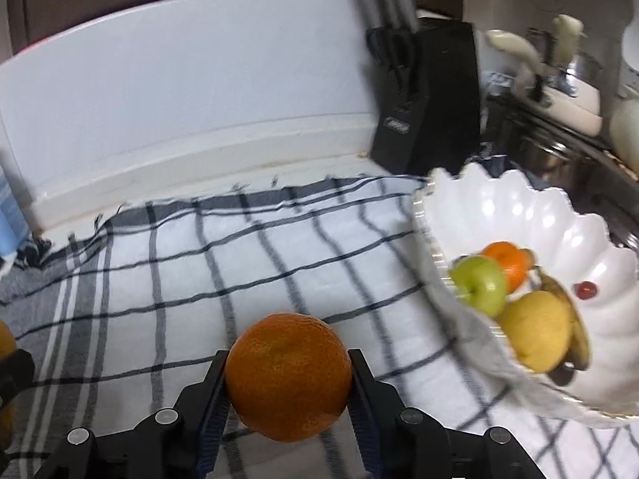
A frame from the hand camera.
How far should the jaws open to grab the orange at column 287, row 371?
about 1.7in
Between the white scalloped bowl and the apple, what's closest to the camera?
the apple
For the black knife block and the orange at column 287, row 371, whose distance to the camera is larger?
the black knife block
